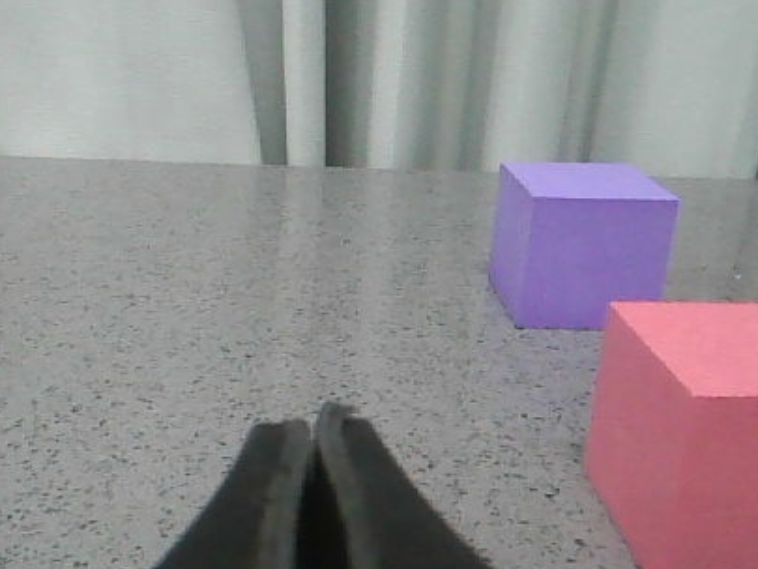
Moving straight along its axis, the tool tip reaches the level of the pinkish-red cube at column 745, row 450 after 10.0 cm.
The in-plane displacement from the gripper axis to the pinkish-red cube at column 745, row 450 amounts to 10.9 cm to the right and 5.0 cm down.
